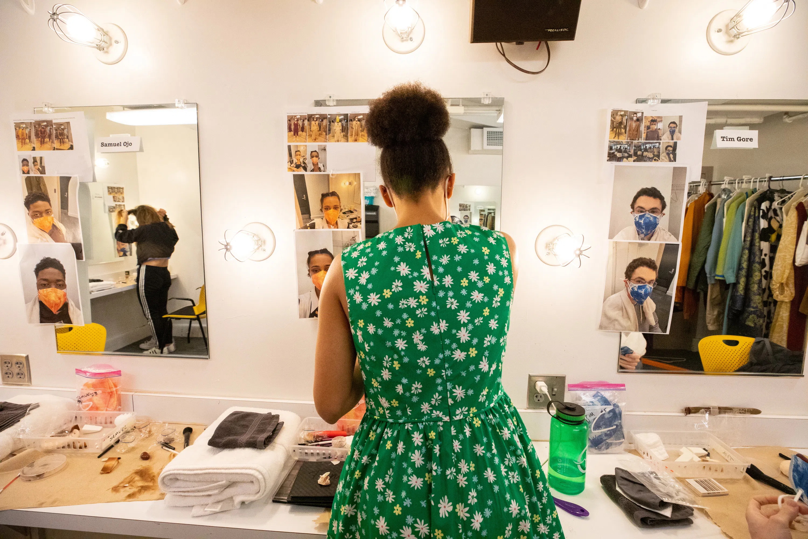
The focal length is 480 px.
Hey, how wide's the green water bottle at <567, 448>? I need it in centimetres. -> roughly 7.8 cm
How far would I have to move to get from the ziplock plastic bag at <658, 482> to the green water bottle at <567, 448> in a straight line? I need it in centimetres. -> roughly 20.1 cm
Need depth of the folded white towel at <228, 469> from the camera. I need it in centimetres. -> roughly 98.6 cm
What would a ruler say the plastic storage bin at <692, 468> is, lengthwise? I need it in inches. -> roughly 10.7 in
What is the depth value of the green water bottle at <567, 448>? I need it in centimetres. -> roughly 106.0 cm
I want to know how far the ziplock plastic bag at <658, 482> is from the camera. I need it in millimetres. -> roughly 1034 mm
